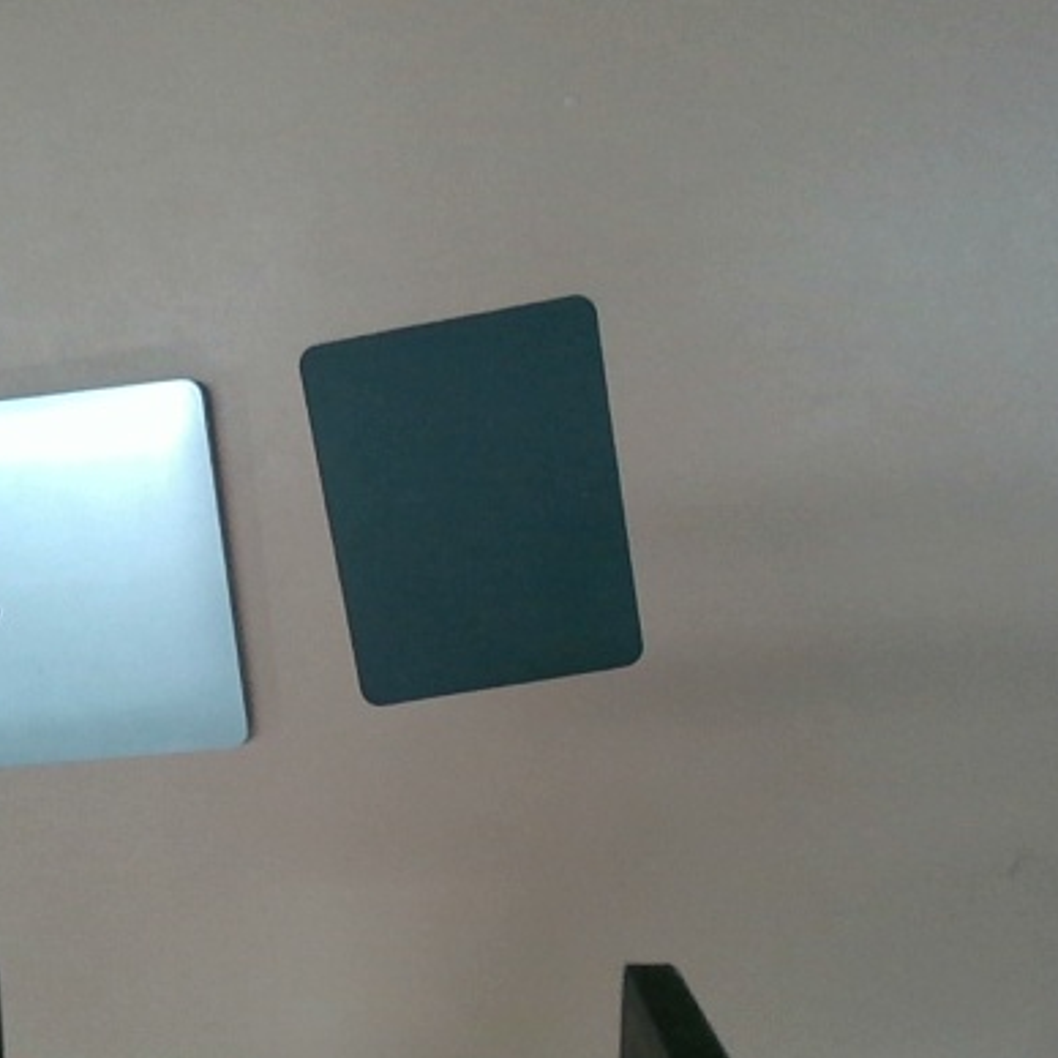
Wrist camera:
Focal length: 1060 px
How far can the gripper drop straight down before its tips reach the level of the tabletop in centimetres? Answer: 45.3
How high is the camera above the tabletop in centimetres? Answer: 60.1
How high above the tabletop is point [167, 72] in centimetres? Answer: 0.0
